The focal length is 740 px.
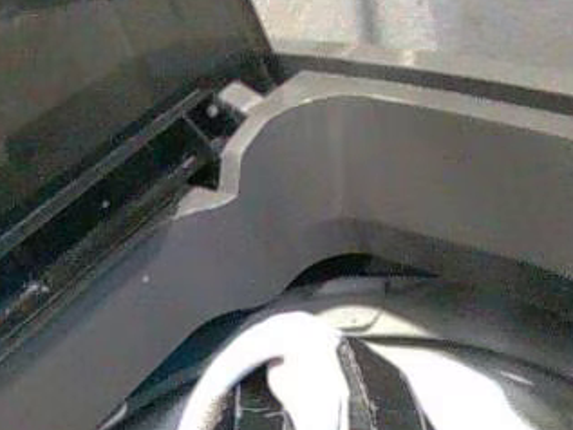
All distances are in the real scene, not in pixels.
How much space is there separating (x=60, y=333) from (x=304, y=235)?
5.12 inches

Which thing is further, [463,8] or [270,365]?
[463,8]

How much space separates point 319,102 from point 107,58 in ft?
0.318

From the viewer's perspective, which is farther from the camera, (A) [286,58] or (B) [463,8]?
(B) [463,8]

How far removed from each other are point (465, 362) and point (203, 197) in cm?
15.8

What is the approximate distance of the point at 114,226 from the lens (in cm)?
33.7

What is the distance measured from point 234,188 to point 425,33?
477 millimetres

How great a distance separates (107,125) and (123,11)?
5.1 cm

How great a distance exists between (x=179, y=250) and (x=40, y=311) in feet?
0.234

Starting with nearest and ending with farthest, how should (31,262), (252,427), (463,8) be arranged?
1. (252,427)
2. (31,262)
3. (463,8)

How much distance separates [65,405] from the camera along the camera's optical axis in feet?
1.122

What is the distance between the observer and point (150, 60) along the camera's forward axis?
0.345m

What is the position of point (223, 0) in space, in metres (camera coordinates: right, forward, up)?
(-0.031, 0.362, 0.102)

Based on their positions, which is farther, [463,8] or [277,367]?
[463,8]

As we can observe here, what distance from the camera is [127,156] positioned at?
34.1cm

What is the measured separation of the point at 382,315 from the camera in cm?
39.3

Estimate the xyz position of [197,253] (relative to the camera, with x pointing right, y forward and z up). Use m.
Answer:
(-0.043, 0.354, -0.019)

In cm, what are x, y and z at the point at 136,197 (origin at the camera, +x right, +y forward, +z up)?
(-7.1, 34.5, 0.8)

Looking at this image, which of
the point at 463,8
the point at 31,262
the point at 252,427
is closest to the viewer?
the point at 252,427

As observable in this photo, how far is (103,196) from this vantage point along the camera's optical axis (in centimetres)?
33.6

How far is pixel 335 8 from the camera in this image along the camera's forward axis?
0.667m

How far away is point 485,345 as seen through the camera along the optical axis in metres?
0.373

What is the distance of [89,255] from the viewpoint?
1.078 feet
